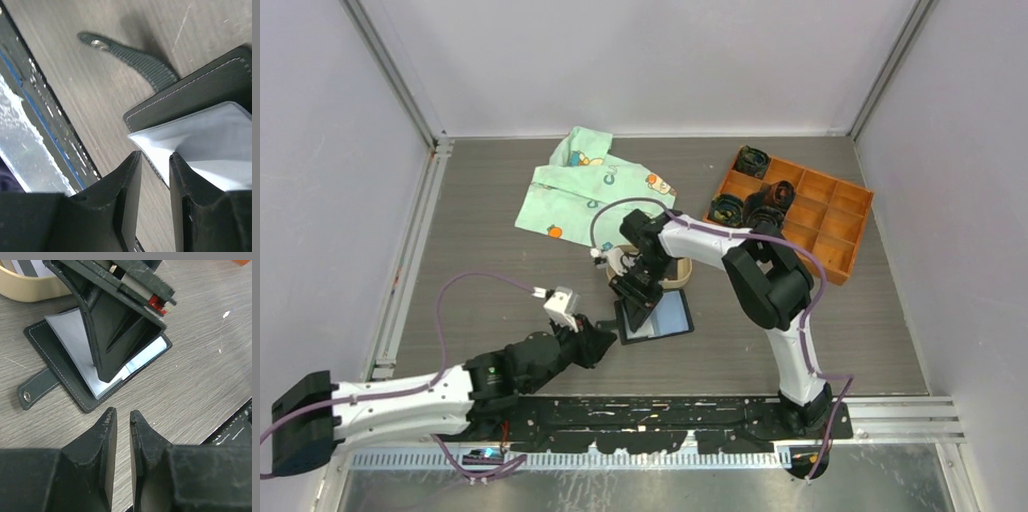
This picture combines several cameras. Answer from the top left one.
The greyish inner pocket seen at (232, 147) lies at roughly 11 cm from the camera.
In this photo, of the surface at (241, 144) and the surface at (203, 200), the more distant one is the surface at (241, 144).
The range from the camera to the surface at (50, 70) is 23 cm.
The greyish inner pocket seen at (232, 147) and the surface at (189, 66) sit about 5 cm from each other.
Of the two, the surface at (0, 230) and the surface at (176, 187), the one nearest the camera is the surface at (0, 230).
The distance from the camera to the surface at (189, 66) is 12 cm.
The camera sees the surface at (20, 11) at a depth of 22 cm.
